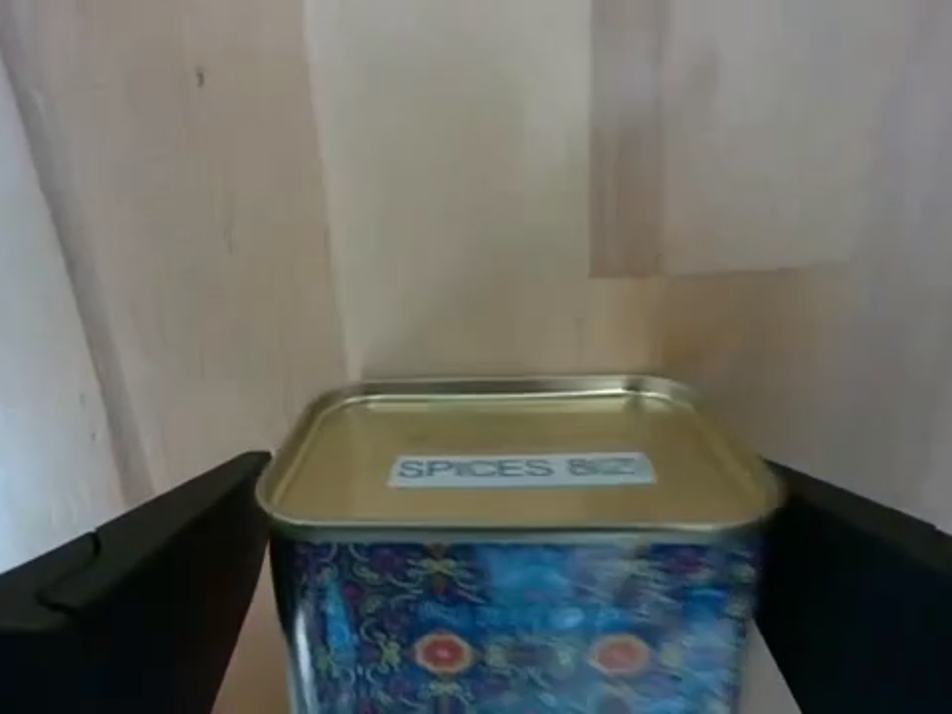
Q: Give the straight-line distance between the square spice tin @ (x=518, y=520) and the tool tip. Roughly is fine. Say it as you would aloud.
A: three centimetres
